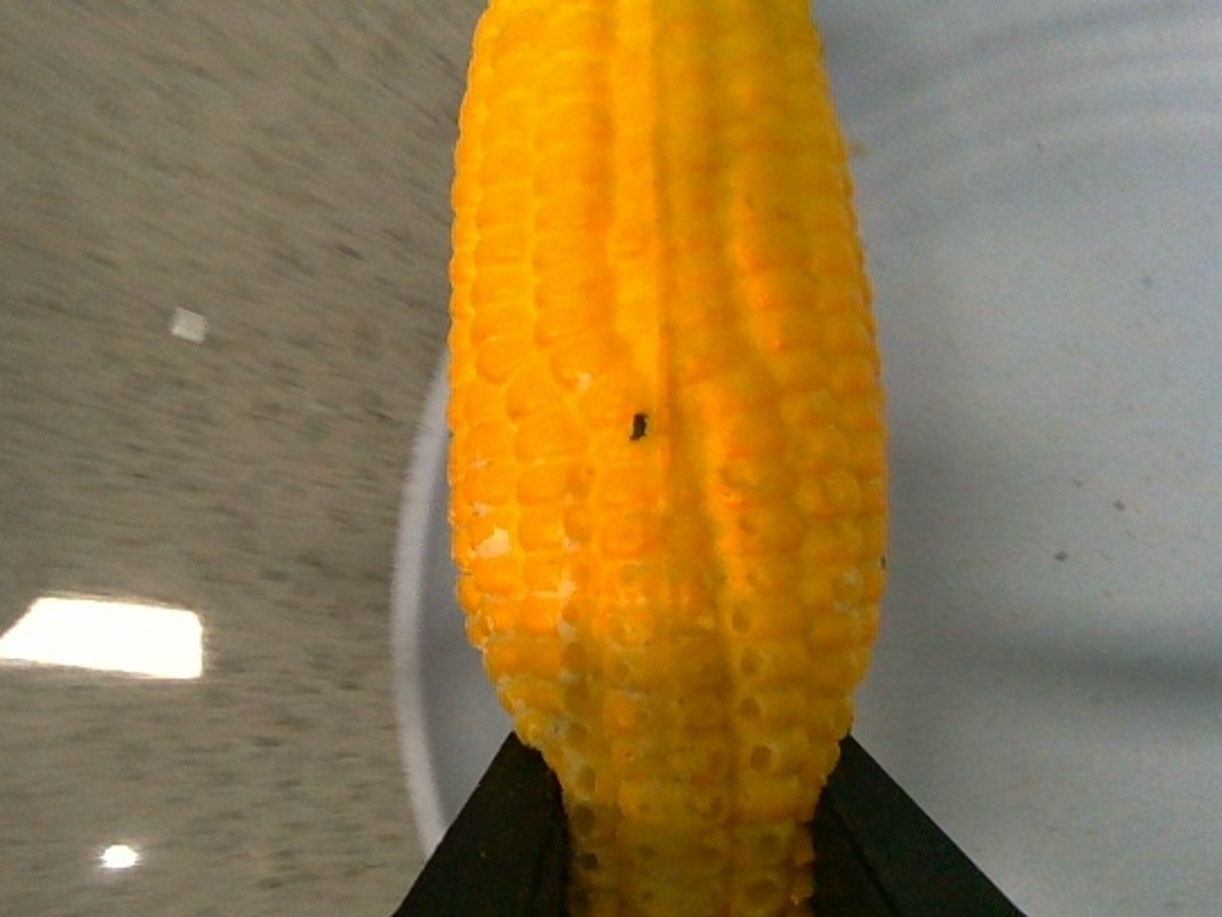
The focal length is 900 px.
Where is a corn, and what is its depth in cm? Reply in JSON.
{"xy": [668, 425], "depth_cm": 7.5}
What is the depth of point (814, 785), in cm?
7.8
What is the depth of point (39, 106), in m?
0.18
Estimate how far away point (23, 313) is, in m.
0.19
